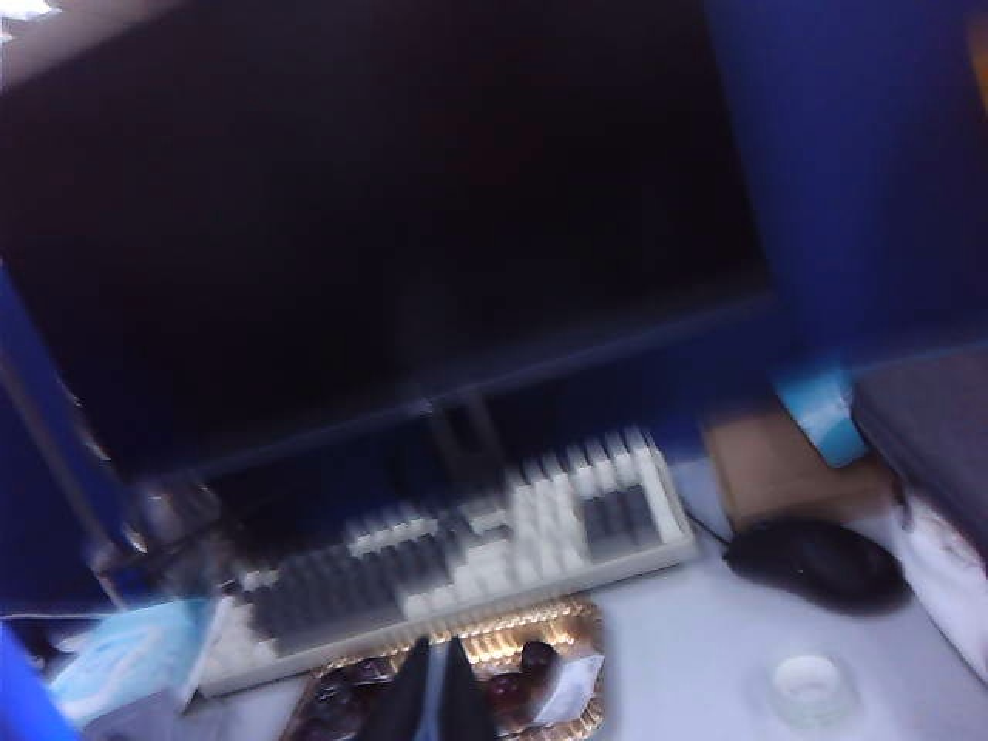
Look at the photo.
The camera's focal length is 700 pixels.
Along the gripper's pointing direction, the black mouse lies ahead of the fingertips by 28 centimetres.
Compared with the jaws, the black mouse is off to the right.
